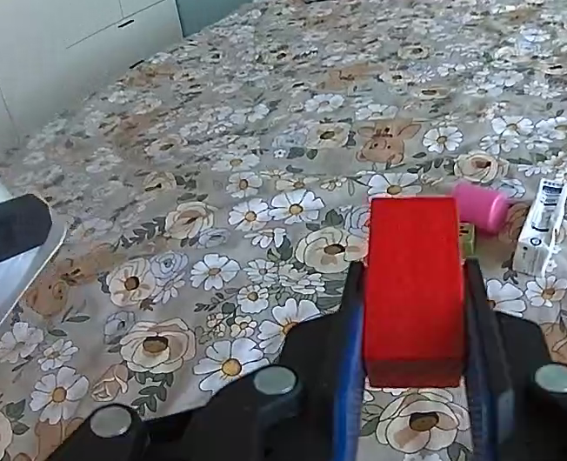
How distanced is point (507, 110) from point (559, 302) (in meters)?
0.459

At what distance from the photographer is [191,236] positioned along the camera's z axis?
0.735m

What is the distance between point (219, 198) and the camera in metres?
0.799

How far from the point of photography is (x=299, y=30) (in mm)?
1525

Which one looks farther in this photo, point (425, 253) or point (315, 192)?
point (315, 192)

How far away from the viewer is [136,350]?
0.585 m

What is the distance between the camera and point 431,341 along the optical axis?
0.100 metres

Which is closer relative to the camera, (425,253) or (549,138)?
(425,253)

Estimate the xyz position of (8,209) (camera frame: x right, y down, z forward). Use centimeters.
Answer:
(-9.7, -0.4, 16.9)

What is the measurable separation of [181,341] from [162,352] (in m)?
0.026

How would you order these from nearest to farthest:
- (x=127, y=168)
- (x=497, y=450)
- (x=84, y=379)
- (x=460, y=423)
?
(x=497, y=450), (x=460, y=423), (x=84, y=379), (x=127, y=168)

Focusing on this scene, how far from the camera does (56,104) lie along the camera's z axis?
226.7cm

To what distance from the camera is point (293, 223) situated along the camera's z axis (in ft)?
2.340

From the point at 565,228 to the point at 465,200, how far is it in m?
0.132

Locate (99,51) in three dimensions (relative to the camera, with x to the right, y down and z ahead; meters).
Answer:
(-0.935, -0.821, 2.411)

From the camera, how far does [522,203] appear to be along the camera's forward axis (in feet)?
2.054

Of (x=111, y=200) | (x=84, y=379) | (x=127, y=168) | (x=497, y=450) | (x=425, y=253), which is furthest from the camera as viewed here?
(x=127, y=168)

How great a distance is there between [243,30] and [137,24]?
1.195 meters

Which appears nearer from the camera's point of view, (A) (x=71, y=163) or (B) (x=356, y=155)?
(B) (x=356, y=155)

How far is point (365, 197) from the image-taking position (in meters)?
0.733

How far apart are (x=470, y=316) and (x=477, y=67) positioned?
1073mm

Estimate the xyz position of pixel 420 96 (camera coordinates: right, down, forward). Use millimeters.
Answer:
(261, -258, 982)

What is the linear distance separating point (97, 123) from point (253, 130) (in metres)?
0.458
